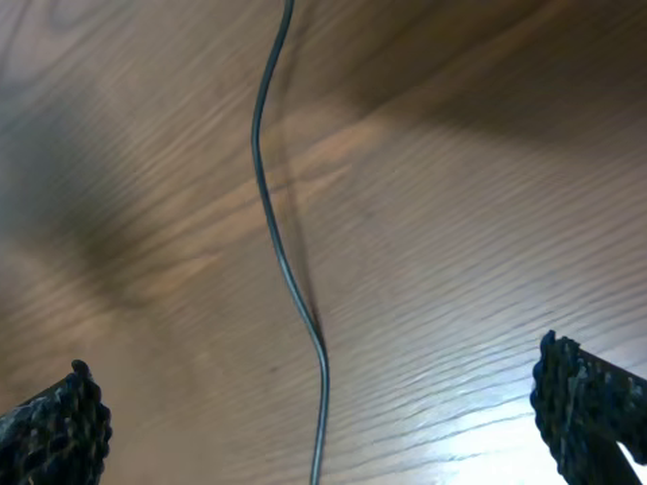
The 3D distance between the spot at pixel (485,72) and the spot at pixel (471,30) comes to 0.9in.
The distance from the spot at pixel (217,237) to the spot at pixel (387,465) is 7.0in.
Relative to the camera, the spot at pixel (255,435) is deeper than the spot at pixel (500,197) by 2.4in.
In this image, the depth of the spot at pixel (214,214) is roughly 11.7in.
